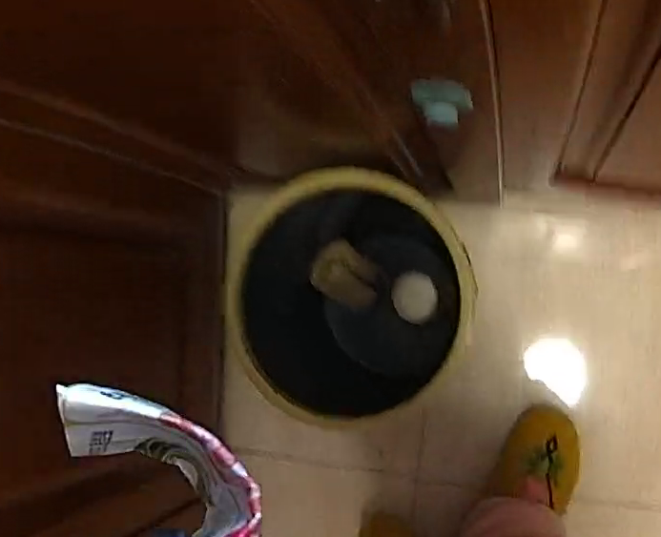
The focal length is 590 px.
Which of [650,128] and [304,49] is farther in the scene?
[650,128]

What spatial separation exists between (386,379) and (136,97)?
1.503 feet

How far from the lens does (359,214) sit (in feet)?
2.199

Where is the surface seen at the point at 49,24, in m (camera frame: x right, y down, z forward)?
(-0.134, -0.133, 0.258)

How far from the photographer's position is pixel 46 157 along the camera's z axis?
458 mm

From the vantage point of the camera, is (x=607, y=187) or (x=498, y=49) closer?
(x=498, y=49)

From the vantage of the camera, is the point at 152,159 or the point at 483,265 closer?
the point at 152,159

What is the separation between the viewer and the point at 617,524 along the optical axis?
66.8cm

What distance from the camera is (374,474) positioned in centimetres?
76.4

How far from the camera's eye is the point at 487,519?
61.8 centimetres

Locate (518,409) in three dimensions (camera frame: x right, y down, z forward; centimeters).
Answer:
(24.9, 17.0, 71.9)

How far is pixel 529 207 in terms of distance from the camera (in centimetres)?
72.7

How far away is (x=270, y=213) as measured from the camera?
57.2cm

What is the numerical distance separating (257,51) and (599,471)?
65.8cm

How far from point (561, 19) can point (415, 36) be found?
73 mm

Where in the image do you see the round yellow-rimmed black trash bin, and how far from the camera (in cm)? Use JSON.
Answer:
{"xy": [350, 294], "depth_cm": 73.1}

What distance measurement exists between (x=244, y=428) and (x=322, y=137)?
1.591 feet

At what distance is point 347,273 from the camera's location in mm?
716
